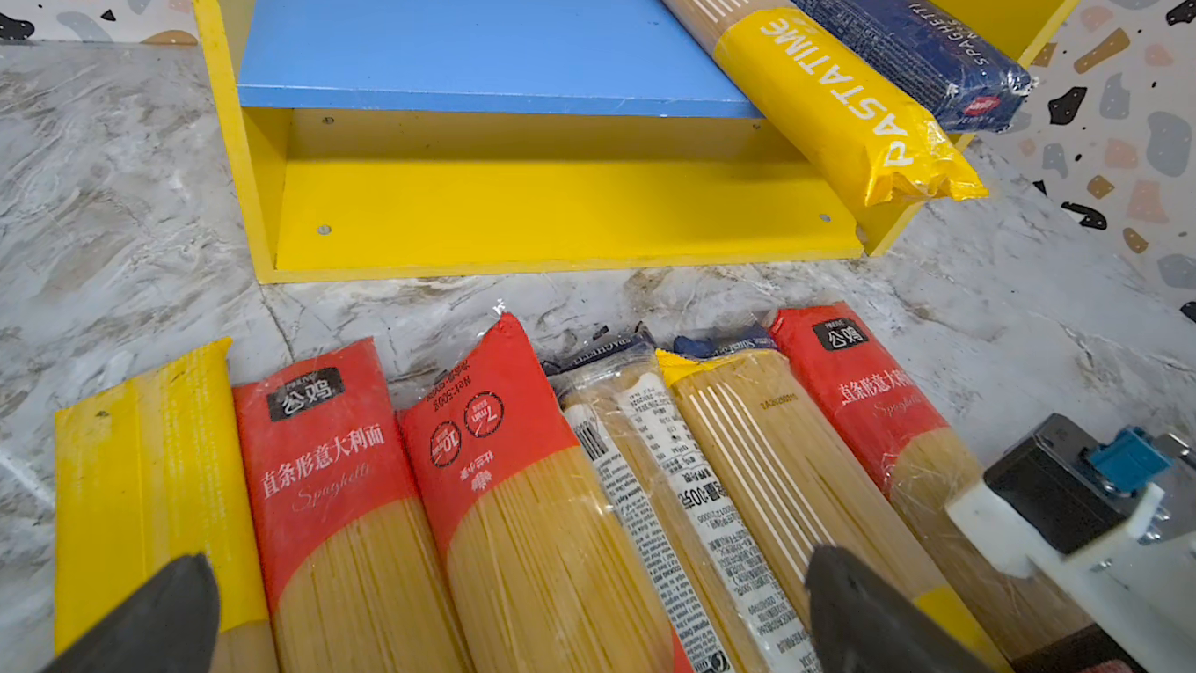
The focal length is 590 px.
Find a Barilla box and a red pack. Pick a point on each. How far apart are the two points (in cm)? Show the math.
Barilla box: at (893, 26), depth ≈ 39.3 cm
Red pack: at (318, 430), depth ≈ 30.8 cm
Offset in the image plane ≈ 42.0 cm
Depth offset = 39.3 − 30.8 = 8.5 cm
Straight-line distance = √(offset in the image plane² + depth offset²) = √(42.0² + 8.5²) = 42.9 cm
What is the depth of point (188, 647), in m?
0.086
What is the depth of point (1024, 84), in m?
0.355
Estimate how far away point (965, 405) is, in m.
0.424
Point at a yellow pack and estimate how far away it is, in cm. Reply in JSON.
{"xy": [881, 148], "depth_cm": 30.1}
